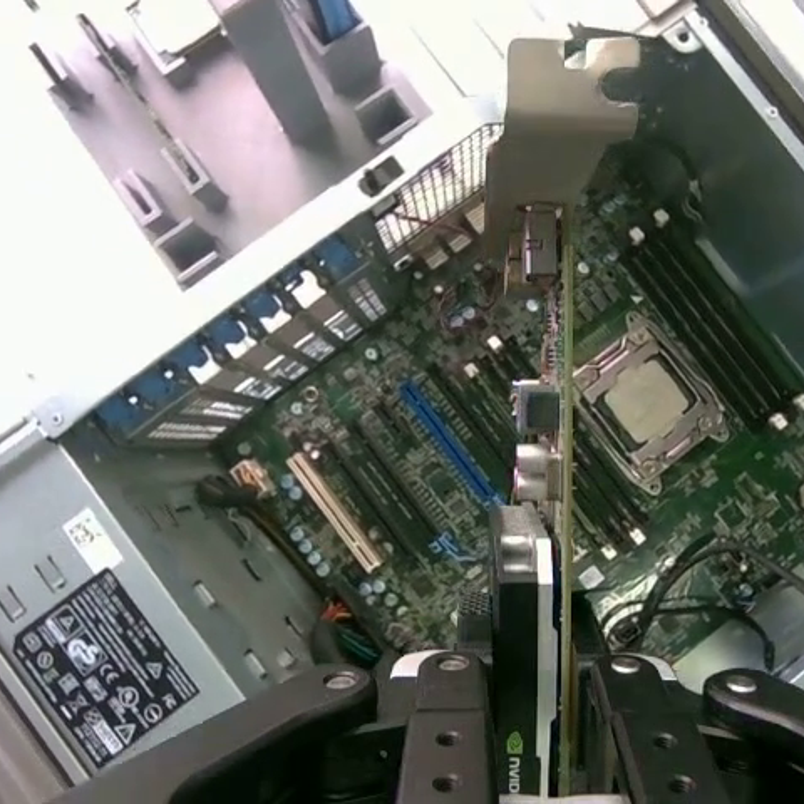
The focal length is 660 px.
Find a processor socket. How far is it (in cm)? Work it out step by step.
Location: (649, 406)
Edge pixels: (603, 350), (686, 451)
Size in pixels = sqrt((686 - 603)**2 + (451 - 350)**2) = 131 px
Physical size ~ 8.3 cm
Depth = focal length * physical size / size in pixels = 660 * 8.3 / 131 = 41.8 cm
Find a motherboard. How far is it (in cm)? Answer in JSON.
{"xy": [384, 459], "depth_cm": 41.6}
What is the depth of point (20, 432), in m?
0.271
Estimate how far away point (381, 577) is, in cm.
41.3
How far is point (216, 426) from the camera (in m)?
0.389
